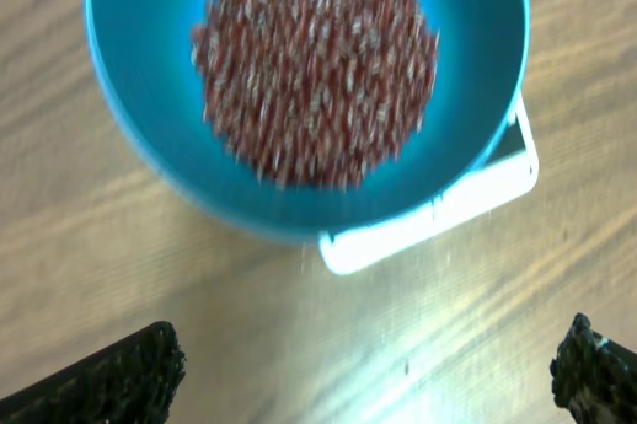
**The teal bowl seen at <142, 14>, left or right of the fingertips, and how much? Use centimetres.**
9.8 centimetres left

**How far forward of the tool tip is the scale seen at <502, 180>, along the tool axis? Use centimetres.**
Around 17.0 centimetres

**How should I move, left or right, to get my gripper in line with the scale seen at <502, 180>?**
Right

**how far ahead of the gripper tips is the teal bowl seen at <142, 14> along its axis
Use centimetres.**
Around 11.3 centimetres

**What vertical offset, in the gripper frame, lies between the teal bowl seen at <142, 14> and the gripper's approach axis? Use centimetres.**
7.1 centimetres up

